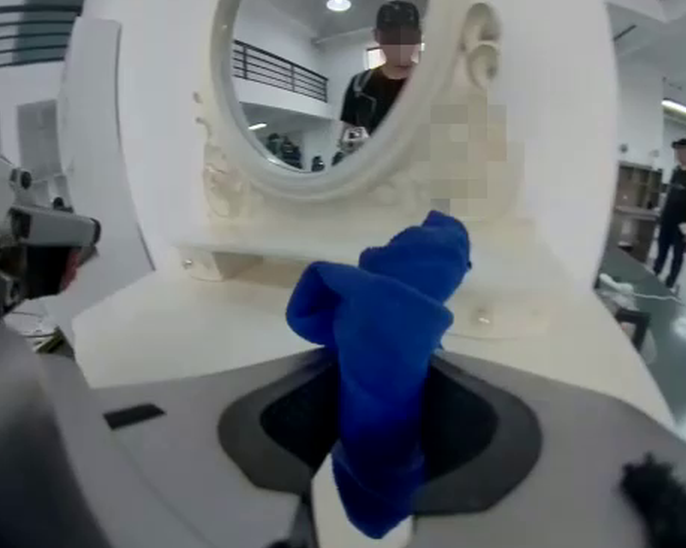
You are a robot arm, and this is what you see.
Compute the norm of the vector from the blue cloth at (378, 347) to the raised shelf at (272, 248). 29.3 cm
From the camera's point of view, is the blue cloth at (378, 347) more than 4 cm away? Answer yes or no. Yes
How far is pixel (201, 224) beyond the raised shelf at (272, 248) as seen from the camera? 33.2 cm
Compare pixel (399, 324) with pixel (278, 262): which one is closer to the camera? Pixel (399, 324)
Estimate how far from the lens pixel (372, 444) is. 8.5 cm
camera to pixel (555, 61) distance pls 13.1 cm
